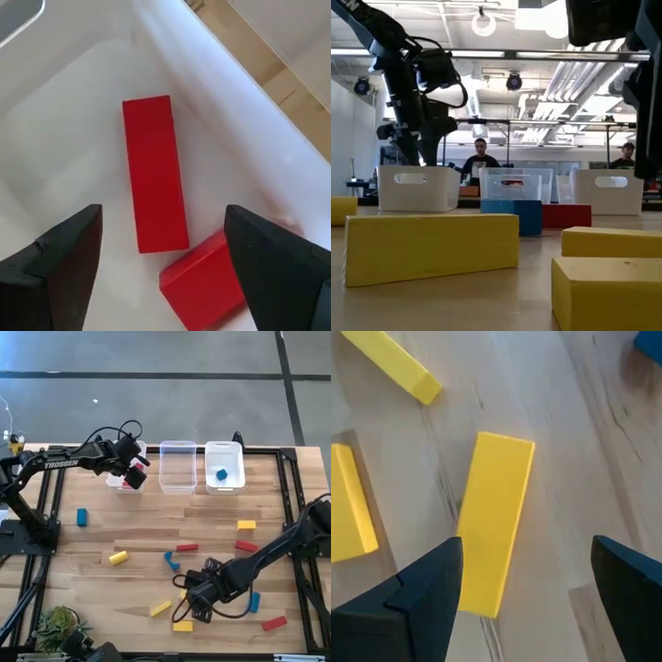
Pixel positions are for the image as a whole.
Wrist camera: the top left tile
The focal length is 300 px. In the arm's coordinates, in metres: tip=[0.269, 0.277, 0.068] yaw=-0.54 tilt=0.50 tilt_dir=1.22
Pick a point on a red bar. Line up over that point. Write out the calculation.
Red bar: pixel (153, 172)
Where the gripper would land: (171, 217)
Gap right in the image ≈ -0.010 m
Gap up in the image ≈ 0.026 m
Image right, in the arm's axes = (cos(yaw), sin(yaw)) = (cos(-0.54), sin(-0.54)) = (0.858, -0.514)
Image up, in the arm's axes = (-sin(yaw), cos(yaw)) = (0.514, 0.858)
Move = gap right * image right + gap up * image up = -0.010 * (0.858, -0.514) + 0.026 * (0.514, 0.858) = (0.005, 0.027) m
New position = tip + move = (0.269, 0.277) + (0.005, 0.027) = (0.274, 0.304) m
Length of the move = sqrt(0.005^2 + 0.027^2) = 0.027 m
Lined up before the move (within 0.02 m)? 0.027 >= 0.02, so no
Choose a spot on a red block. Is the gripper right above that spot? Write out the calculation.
Red block: pixel (200, 278)
Where the gripper would land: (171, 217)
Gap right in the image ≈ 0.015 m
Gap up in the image ≈ -0.032 m
Image right, in the arm's axes = (cos(yaw), sin(yaw)) = (cos(-0.54), sin(-0.54)) = (0.858, -0.514)
Image up, in the arm's axes = (-sin(yaw), cos(yaw)) = (0.514, 0.858)
Move = gap right * image right + gap up * image up = 0.015 * (0.858, -0.514) + (-0.032) * (0.514, 0.858) = (-0.004, -0.035) m
New position = tip + move = (0.269, 0.277) + (-0.004, -0.035) = (0.265, 0.242) m
Length of the move = sqrt((-0.004)^2 + (-0.035)^2) = 0.035 m
Lined up (within 0.02 m)? 0.035 >= 0.02, so no
